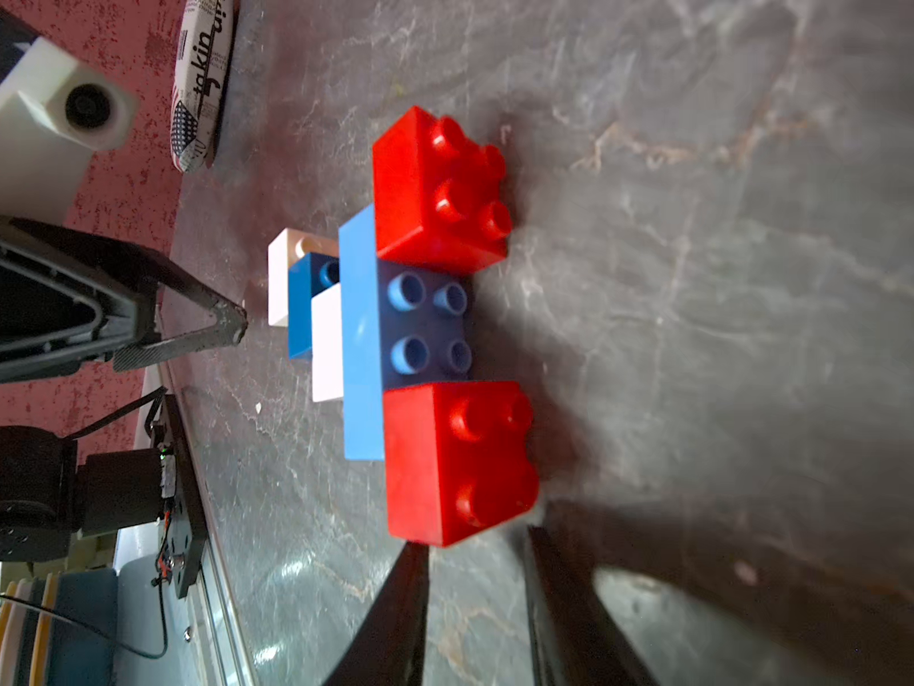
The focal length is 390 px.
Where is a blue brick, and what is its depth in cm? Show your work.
Location: (312, 275)
Edge pixels: (299, 357), (316, 253)
Apparent size = √((316 − 299)² + (357 − 253)²) = 105 px
True size ≈ 3.6 cm
Distance from the camera = focal length × true size ÷ apparent size = 390 × 3.6 ÷ 105 = 13.4 cm
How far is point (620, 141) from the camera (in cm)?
9.1
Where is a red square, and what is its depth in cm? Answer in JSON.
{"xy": [461, 473], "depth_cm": 8.4}
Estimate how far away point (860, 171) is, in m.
0.06
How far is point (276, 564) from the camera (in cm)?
20.9
